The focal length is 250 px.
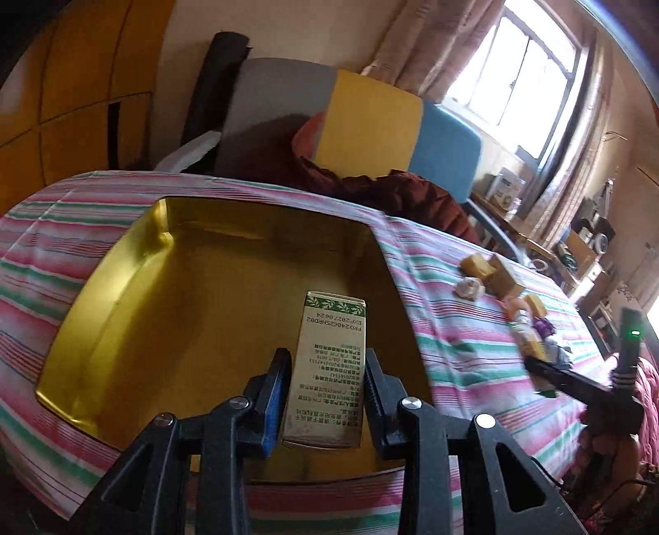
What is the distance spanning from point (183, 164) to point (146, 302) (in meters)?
0.51

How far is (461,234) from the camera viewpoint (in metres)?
0.68

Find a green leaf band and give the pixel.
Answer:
[335, 303]

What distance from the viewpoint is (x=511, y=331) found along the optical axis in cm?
34.0

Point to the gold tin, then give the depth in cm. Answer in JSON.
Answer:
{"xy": [124, 255], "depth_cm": 19.8}

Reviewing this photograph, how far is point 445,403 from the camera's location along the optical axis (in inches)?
8.14

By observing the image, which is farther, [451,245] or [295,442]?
[451,245]

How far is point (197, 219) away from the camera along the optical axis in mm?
289

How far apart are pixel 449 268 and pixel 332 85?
0.82 m

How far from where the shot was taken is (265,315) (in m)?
0.24

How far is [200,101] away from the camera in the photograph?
0.73 metres

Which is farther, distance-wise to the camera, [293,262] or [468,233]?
[468,233]

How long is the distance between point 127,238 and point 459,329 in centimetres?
40.7

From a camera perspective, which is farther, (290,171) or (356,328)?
(290,171)

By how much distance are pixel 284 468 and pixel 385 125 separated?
1.07 meters

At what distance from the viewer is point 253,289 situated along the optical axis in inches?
10.04

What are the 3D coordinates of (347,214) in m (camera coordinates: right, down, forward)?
(0.041, -0.130, 0.438)

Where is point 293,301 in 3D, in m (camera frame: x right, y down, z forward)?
(-0.032, 0.014, 0.260)

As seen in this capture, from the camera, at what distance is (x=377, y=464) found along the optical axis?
15.6cm
